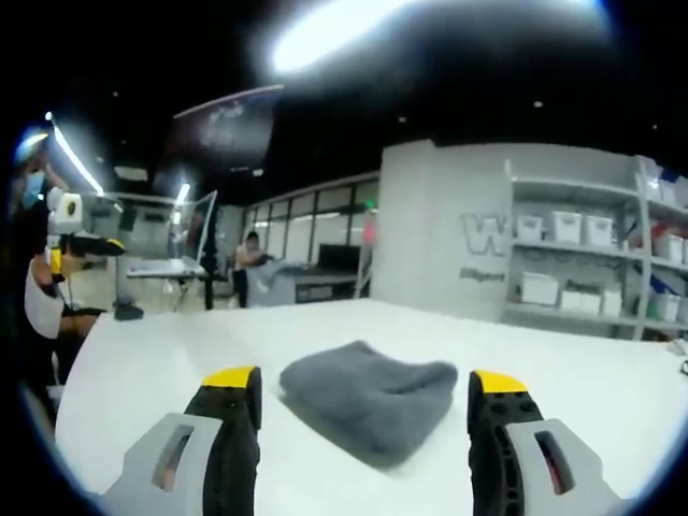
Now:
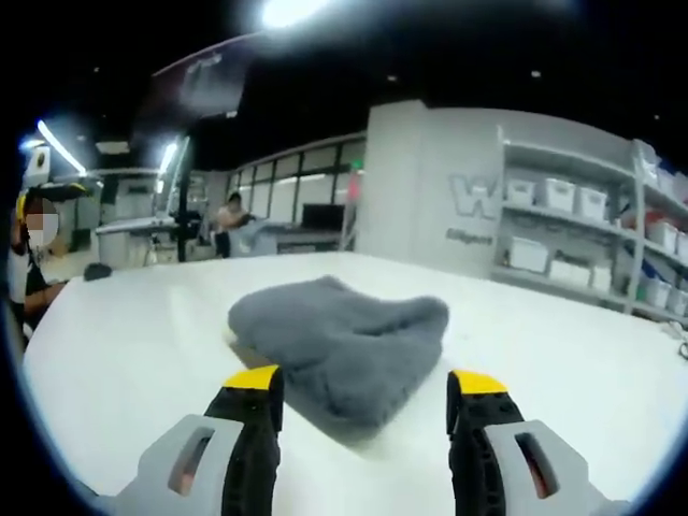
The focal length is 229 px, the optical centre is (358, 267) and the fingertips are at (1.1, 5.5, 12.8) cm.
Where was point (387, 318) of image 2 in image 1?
[409, 380]
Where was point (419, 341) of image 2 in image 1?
[435, 398]
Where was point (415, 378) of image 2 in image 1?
[432, 426]
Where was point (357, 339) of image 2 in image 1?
[385, 397]
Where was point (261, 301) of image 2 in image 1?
[306, 367]
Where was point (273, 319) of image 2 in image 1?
[319, 382]
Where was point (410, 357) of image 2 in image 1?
[427, 410]
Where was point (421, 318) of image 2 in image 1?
[436, 379]
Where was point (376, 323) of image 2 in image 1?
[400, 384]
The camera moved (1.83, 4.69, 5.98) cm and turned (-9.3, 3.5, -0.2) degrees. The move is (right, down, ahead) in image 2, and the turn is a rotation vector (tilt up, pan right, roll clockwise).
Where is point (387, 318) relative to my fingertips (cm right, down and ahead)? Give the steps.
Same point in image 1: (409, 380)
Lens distortion: too large to triangulate
Depth by eye ≈ 21.1 cm
Right of the camera = (x − centre x) × depth / focal length = (387 − 358) × 21.1 / 229 = 2.7 cm
Down from the camera = (y − centre y) × depth / focal length = (318 − 267) × 21.1 / 229 = 4.7 cm
Offset = (right, down, depth) − fingertips = (2.7, 4.7, 21.1) − (1.1, 5.5, 12.8) = (1.6, -0.8, 8.3) cm
Between the fingers? no
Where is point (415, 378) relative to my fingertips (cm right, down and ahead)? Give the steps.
Same point in image 1: (432, 426)
Lens distortion: too large to triangulate
Depth by eye ≈ 15.6 cm
Right of the camera ≈ 4.3 cm
Down from the camera ≈ 8.5 cm
Offset = (right, down, depth) − fingertips = (4.3, 8.5, 15.6) − (1.1, 5.5, 12.8) = (3.2, 3.0, 2.8) cm
Between the fingers? no
